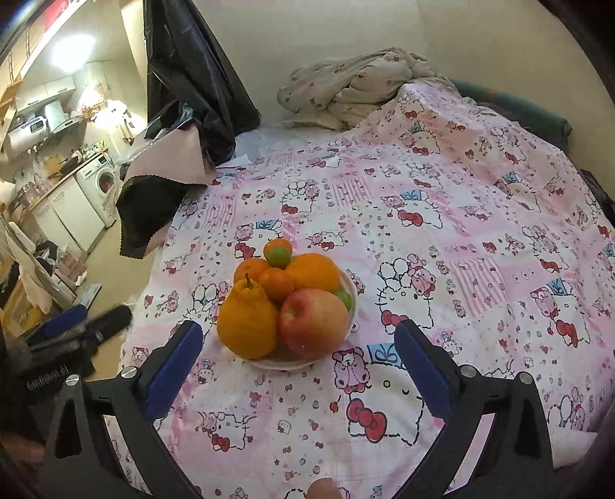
At what distance from the camera does the pink cartoon-print bedspread at pixel [460, 224] appear? Use mm. Reply in plain English.
About 372 millimetres.

Pick the farther one: the white bowl at pixel [274, 361] or the small green fruit at pixel [278, 257]. Reply in plain English.
It's the small green fruit.

What gripper opening do I need for the red apple at pixel [312, 323]? Use mm. Reply in plain English.
Approximately 77 millimetres.

